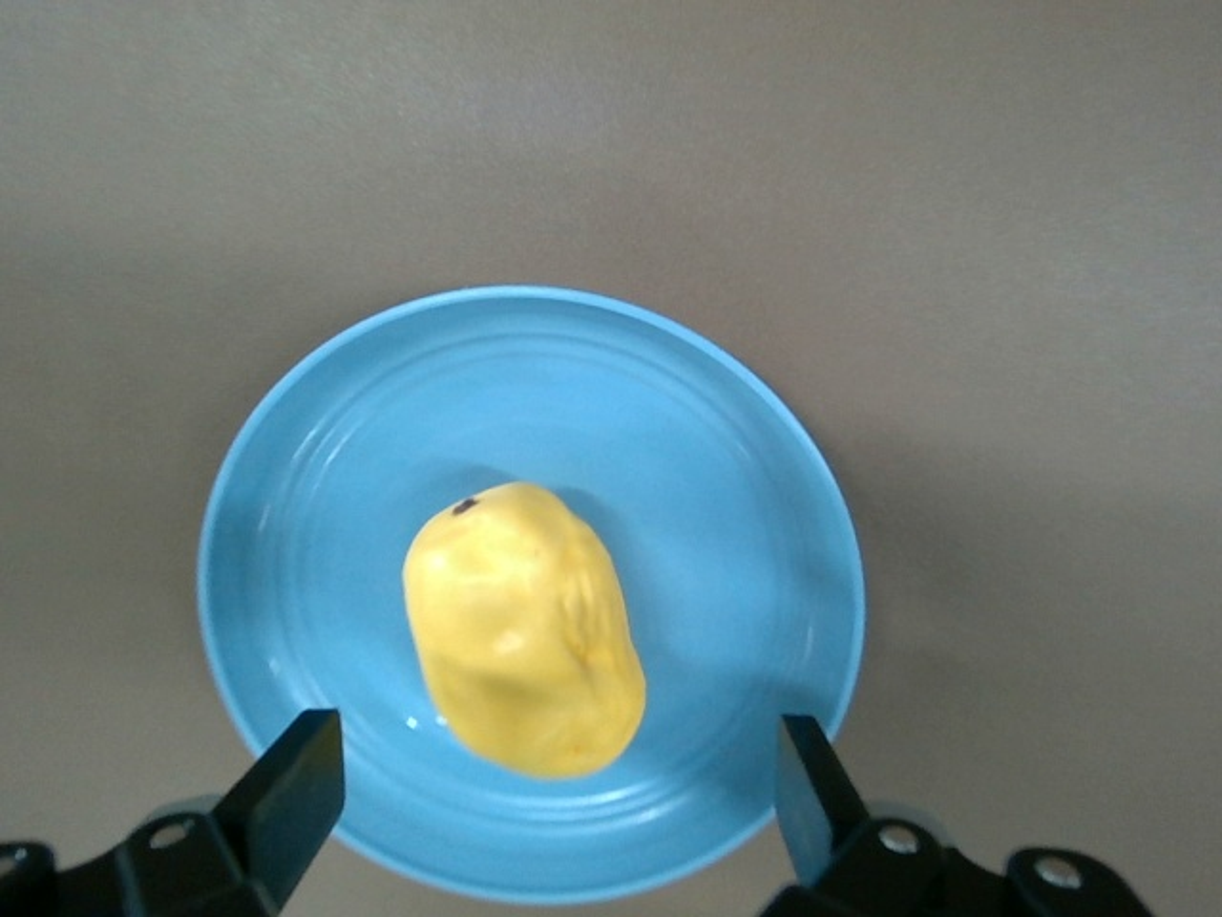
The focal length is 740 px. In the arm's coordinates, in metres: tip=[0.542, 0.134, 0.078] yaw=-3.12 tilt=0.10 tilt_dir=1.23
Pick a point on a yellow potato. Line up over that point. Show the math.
Yellow potato: at (510, 583)
Spot straight below the gripper: (577, 666)
Error right in the image: about -0.016 m
Error up in the image: about 0.023 m
Image right, in the arm's axes = (cos(yaw), sin(yaw)) = (cos(-3.12), sin(-3.12)) = (-1.000, -0.022)
Image up, in the arm's axes = (-sin(yaw), cos(yaw)) = (0.022, -1.000)
Move = error right * image right + error up * image up = -0.016 * (-1.000, -0.022) + 0.023 * (0.022, -1.000) = (0.017, -0.023) m
Goal = tip + move = (0.542, 0.134) + (0.017, -0.023) = (0.559, 0.111) m
Length of the move = sqrt(0.017^2 + (-0.023)^2) = 0.029 m
Lined up to begin with (within 0.02 m)? 0.029 >= 0.02, so no
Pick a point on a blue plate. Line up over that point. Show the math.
Blue plate: at (461, 392)
Spot straight below the gripper: (577, 666)
Error right in the image: about -0.037 m
Error up in the image: about 0.068 m
Image right, in the arm's axes = (cos(yaw), sin(yaw)) = (cos(-3.12), sin(-3.12)) = (-1.000, -0.022)
Image up, in the arm's axes = (-sin(yaw), cos(yaw)) = (0.022, -1.000)
Move = error right * image right + error up * image up = -0.037 * (-1.000, -0.022) + 0.068 * (0.022, -1.000) = (0.038, -0.067) m
Goal = tip + move = (0.542, 0.134) + (0.038, -0.067) = (0.580, 0.067) m
Length of the move = sqrt(0.038^2 + (-0.067)^2) = 0.077 m
Lined up to begin with (within 0.02 m)? 0.077 >= 0.02, so no
